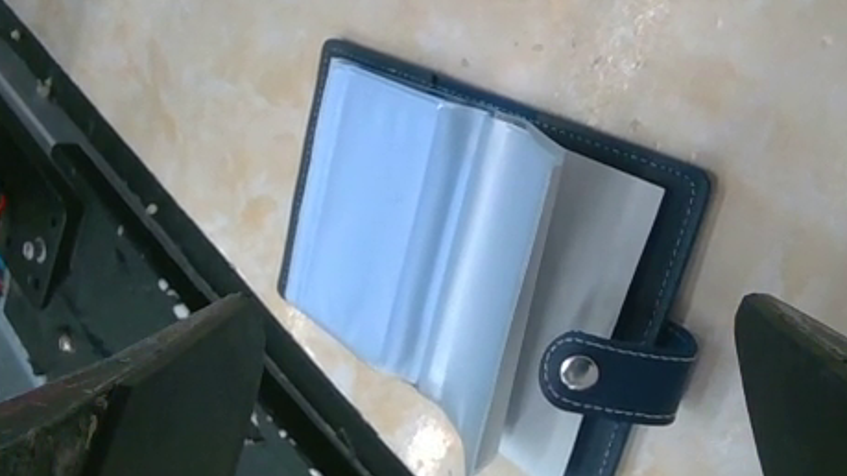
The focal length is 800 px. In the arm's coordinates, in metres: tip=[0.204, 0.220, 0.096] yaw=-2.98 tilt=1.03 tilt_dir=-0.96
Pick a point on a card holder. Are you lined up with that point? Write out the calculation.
Card holder: at (613, 380)
Spot straight below the gripper: (676, 283)
Error right in the image ≈ -0.008 m
Error up in the image ≈ -0.024 m
Image right, in the arm's axes = (cos(yaw), sin(yaw)) = (cos(-2.98), sin(-2.98)) = (-0.987, -0.161)
Image up, in the arm's axes = (-sin(yaw), cos(yaw)) = (0.161, -0.987)
Move = error right · image right + error up · image up = -0.008 · (-0.987, -0.161) + (-0.024) · (0.161, -0.987) = (0.004, 0.025) m
Goal = tip + move = (0.204, 0.220) + (0.004, 0.025) = (0.208, 0.245) m
Distance to move = √(0.004² + 0.025²) = 0.025 m
Lined up (within 0.02 m)? 0.025 ≥ 0.02, so no
